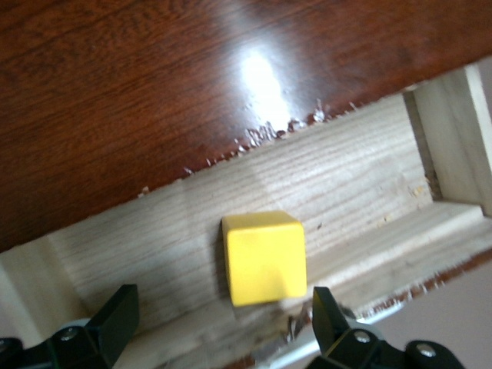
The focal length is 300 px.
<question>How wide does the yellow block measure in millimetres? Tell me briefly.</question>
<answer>The estimated width of the yellow block is 49 mm.</answer>
